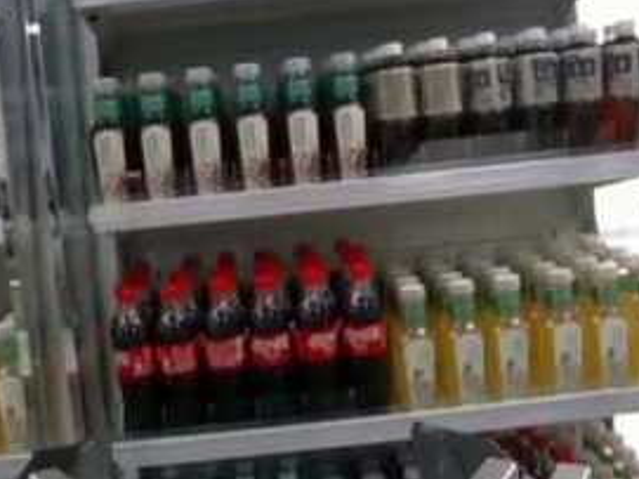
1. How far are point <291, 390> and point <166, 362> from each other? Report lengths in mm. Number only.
194
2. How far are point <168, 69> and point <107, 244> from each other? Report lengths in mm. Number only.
394
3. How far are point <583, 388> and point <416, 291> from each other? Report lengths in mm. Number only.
292
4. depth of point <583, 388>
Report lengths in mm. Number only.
1206
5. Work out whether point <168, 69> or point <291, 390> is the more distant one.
point <168, 69>
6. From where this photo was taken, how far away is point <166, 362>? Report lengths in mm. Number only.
1154
